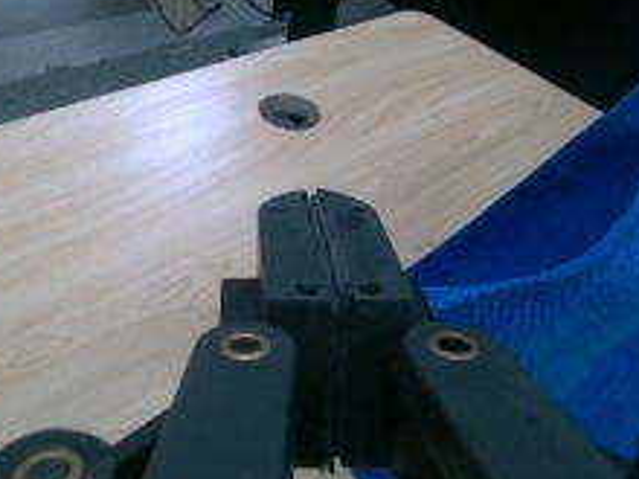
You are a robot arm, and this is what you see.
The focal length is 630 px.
Depth-wise, which is further back, the spot at pixel x=251, y=108 or the spot at pixel x=570, y=349? Answer in a sentence.
Ranking the spot at pixel x=251, y=108 and the spot at pixel x=570, y=349 by depth, the farther comes out as the spot at pixel x=251, y=108.
Depth-wise, which is further back, the spot at pixel x=431, y=105 or the spot at pixel x=329, y=329? Answer in a sentence.
Ranking the spot at pixel x=431, y=105 and the spot at pixel x=329, y=329 by depth, the farther comes out as the spot at pixel x=431, y=105.
Depth-wise, which is further back, the spot at pixel x=201, y=329 or the spot at pixel x=289, y=288? Answer in a sentence.
Ranking the spot at pixel x=201, y=329 and the spot at pixel x=289, y=288 by depth, the farther comes out as the spot at pixel x=201, y=329.
Estimate the camera's range to the spot at pixel x=364, y=1. In inches, please. No need to be exact. Answer in a sentence.
Looking through the camera, the spot at pixel x=364, y=1 is about 68 inches away.
